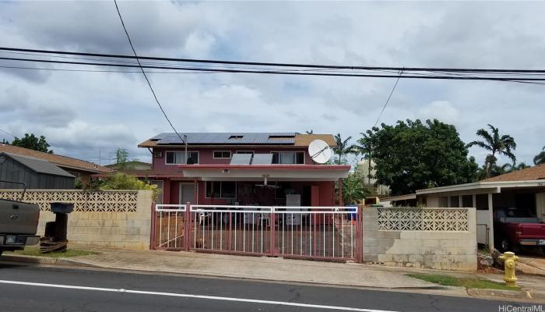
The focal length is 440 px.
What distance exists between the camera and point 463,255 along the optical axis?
11758 mm

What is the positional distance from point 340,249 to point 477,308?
16.8 ft

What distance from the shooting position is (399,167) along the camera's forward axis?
36406 millimetres

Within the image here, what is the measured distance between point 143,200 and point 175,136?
18.5 meters

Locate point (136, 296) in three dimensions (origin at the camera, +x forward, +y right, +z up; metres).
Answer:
(7.12, -2.21, -2.27)

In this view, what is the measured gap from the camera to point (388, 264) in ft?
38.4

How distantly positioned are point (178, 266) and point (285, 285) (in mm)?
2747

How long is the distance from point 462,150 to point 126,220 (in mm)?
31066

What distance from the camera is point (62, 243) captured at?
10.8 metres

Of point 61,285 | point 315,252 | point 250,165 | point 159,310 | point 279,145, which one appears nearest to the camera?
point 159,310

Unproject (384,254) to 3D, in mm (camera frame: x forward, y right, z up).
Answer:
(11742, 2994, -2639)

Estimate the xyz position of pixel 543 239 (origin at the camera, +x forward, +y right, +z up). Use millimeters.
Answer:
(15000, 9288, -2865)

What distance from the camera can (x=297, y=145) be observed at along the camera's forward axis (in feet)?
93.2

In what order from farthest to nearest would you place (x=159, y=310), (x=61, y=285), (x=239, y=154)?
(x=239, y=154) > (x=61, y=285) > (x=159, y=310)

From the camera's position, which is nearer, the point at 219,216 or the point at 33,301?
the point at 33,301

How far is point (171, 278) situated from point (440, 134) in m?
31.8

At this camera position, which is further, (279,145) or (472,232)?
(279,145)

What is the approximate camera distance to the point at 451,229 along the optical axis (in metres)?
11.9

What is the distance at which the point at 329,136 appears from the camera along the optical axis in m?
33.1

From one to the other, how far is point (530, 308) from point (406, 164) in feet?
95.5

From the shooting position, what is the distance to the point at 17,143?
4653cm

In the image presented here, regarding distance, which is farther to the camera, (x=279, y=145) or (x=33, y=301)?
(x=279, y=145)

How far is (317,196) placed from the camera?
21547 mm
